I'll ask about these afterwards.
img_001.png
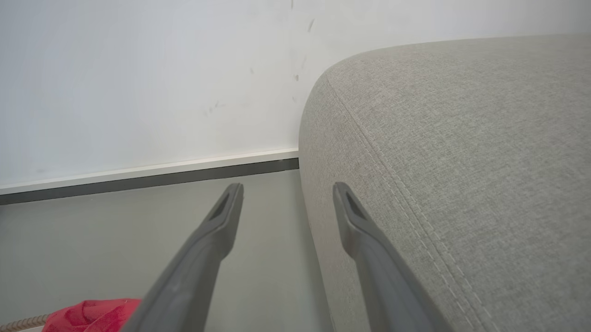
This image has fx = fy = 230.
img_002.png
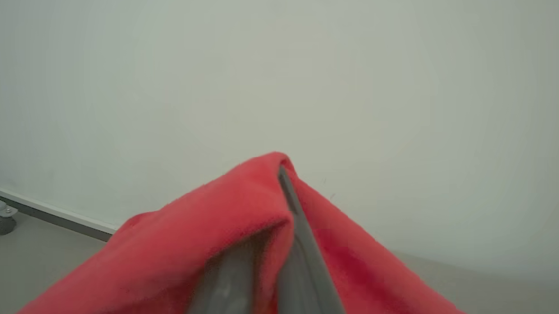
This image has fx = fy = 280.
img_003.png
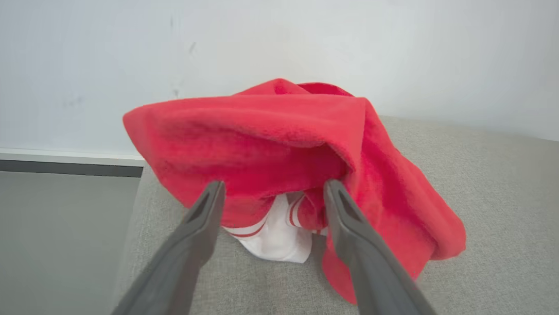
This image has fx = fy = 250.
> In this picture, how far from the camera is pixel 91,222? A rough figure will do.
497 mm
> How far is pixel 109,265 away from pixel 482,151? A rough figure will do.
654 mm
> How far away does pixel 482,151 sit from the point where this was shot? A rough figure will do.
342 mm
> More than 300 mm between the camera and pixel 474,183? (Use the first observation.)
no
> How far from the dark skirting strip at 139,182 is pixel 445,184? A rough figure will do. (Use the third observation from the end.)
681 mm
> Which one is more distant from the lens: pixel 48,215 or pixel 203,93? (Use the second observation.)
pixel 48,215
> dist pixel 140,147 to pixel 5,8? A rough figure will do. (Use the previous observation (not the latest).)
490 mm
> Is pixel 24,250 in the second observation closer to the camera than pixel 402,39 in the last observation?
no
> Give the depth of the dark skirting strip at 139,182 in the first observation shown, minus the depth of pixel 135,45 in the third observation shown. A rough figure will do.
163 mm
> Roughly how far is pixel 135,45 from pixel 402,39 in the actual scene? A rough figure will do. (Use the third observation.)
453 mm
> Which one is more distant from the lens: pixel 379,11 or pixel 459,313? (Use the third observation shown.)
pixel 379,11
